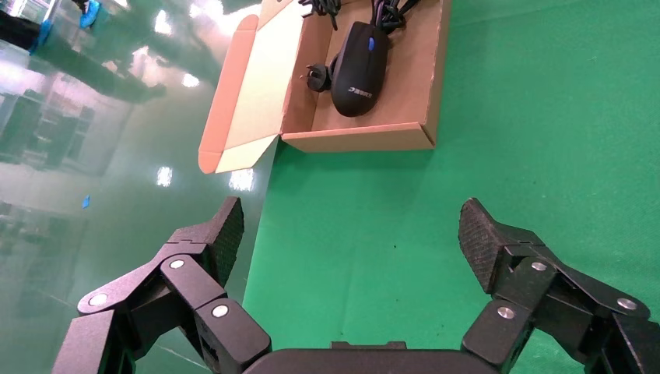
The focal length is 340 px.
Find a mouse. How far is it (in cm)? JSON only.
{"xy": [358, 69], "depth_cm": 39.7}
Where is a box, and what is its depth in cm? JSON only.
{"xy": [267, 107], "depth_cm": 51.6}
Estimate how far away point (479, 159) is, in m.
0.345
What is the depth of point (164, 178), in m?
0.618
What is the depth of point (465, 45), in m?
0.383
